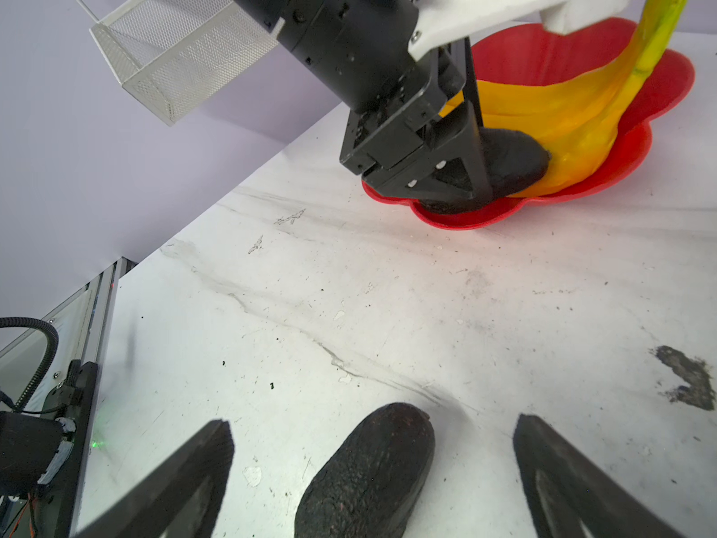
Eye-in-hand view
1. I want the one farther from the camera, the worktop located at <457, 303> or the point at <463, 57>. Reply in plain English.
The worktop located at <457, 303> sits farther back.
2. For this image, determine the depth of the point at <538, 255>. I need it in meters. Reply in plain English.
Depth: 0.224 m.
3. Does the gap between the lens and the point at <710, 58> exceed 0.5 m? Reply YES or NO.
NO
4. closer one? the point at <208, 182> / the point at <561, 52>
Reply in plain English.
I'd say the point at <561, 52>.
